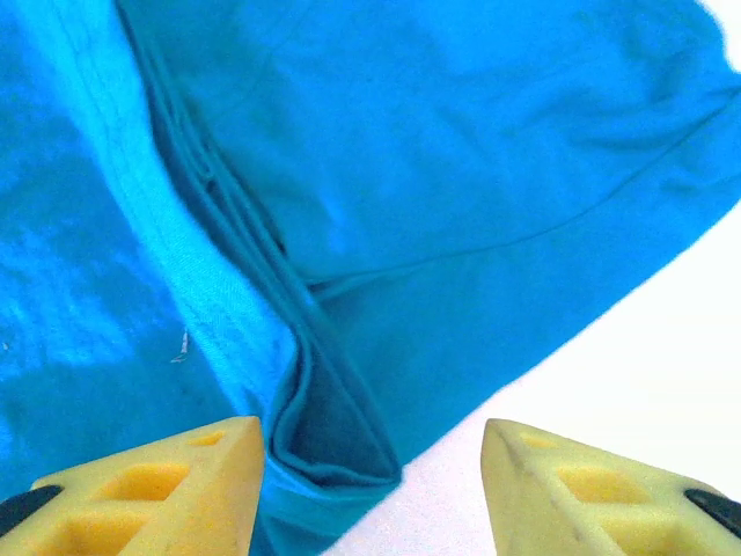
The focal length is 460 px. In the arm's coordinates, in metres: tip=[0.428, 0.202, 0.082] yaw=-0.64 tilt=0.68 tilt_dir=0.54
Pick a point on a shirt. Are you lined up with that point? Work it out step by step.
Shirt: at (336, 452)
Spot straight below the gripper: (328, 411)
Gap right in the picture: about 0.003 m
Gap up in the picture: about -0.013 m
Picture right, in the arm's axes = (cos(yaw), sin(yaw)) = (cos(-0.64), sin(-0.64)) = (0.802, -0.597)
Picture up, in the arm's axes = (-sin(yaw), cos(yaw)) = (0.597, 0.802)
Move = gap right * picture right + gap up * picture up = 0.003 * (0.802, -0.597) + (-0.013) * (0.597, 0.802) = (-0.005, -0.012) m
Target = tip + move = (0.428, 0.202) + (-0.005, -0.012) = (0.423, 0.190) m
Length of the move = sqrt((-0.005)^2 + (-0.012)^2) = 0.013 m
Lined up (within 0.02 m)? 0.013 < 0.02, so yes
